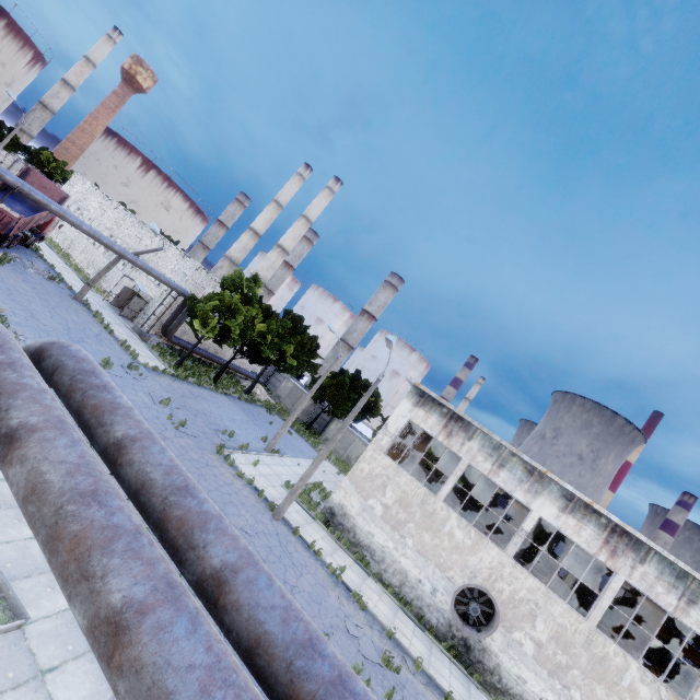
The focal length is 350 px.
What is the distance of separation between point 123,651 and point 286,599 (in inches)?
53.8

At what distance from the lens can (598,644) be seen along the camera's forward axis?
1573 cm

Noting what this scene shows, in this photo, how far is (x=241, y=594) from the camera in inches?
120

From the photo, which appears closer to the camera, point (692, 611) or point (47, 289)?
point (692, 611)

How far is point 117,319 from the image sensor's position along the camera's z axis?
96.6 ft

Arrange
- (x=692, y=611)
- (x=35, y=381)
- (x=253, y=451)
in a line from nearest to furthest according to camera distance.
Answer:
(x=35, y=381)
(x=692, y=611)
(x=253, y=451)

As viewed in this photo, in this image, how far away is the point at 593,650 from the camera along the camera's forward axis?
51.6 feet

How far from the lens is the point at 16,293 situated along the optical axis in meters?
20.1

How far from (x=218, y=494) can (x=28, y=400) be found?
13939mm

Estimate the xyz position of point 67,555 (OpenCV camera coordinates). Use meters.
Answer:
(-1.96, 1.42, 2.43)

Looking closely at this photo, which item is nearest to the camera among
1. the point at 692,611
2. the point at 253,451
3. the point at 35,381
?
the point at 35,381

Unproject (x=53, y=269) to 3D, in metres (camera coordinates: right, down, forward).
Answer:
(-25.04, -6.78, 29.52)

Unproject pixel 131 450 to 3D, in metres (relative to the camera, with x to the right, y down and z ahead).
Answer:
(-2.40, 1.10, 3.85)

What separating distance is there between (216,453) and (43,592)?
1194 centimetres

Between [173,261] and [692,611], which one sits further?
[173,261]

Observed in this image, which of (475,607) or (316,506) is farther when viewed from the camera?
(316,506)

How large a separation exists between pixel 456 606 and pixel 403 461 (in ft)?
57.0

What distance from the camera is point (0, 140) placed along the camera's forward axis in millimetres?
62062

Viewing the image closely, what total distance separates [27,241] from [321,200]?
38374mm

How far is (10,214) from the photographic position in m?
23.1

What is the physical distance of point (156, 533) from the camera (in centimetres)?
345

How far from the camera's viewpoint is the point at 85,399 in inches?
167

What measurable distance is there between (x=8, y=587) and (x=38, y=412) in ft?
22.0
